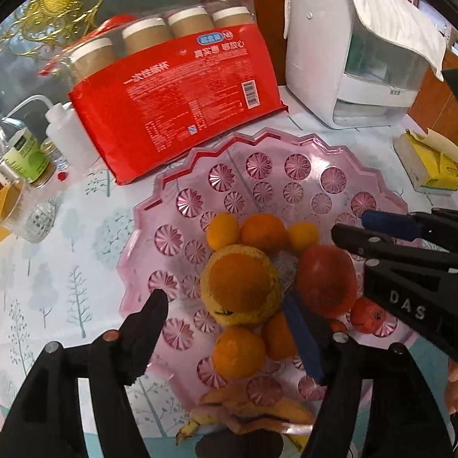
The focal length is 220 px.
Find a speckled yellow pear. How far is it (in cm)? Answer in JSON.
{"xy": [242, 313], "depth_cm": 15.0}
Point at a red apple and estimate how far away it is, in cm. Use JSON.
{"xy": [326, 282], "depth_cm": 15.0}
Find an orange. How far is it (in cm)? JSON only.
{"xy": [240, 283], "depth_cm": 15.4}
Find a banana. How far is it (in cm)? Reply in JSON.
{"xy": [282, 409], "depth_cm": 11.8}
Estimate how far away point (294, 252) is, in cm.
20.9
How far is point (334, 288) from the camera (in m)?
0.15
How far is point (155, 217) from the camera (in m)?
0.19
